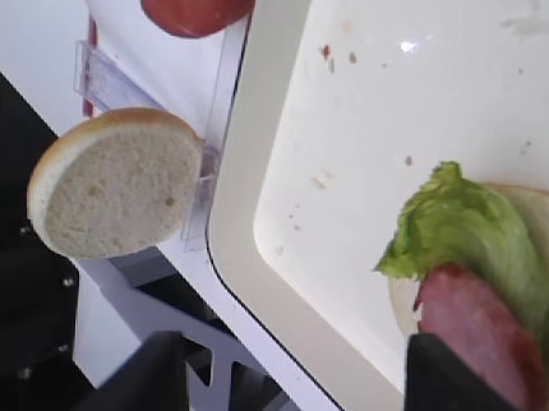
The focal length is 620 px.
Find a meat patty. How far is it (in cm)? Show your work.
Position in the image: (465, 312)
Edge pixels: (422, 282), (546, 381)
Span in pixels = √((546 − 422)² + (381 − 282)²) = 159 px
Real span ≈ 5.1 cm
Distance from the camera = focal length × real span ÷ span in pixels = 620 × 5.1 ÷ 159 = 19.9 cm
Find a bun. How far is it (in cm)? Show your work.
Position in the image: (110, 190)
Edge pixels: (30, 183), (194, 183)
Span in pixels = 194 − 30 = 164 px
Real span ≈ 8.6 cm
Distance from the camera = focal length × real span ÷ span in pixels = 620 × 8.6 ÷ 164 = 32.5 cm
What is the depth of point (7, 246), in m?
0.466
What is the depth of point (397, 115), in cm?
24.7
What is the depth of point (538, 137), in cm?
20.7
